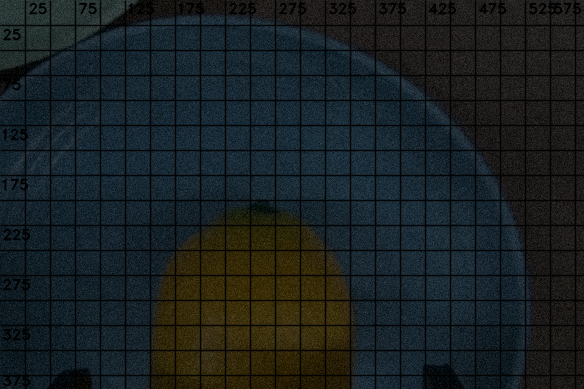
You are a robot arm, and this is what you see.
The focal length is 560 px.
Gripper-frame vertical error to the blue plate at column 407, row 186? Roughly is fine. 2 inches up
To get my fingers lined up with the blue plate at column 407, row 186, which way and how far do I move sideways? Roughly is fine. 2 inches to the right
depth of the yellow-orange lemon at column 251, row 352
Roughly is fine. roughly 6 inches
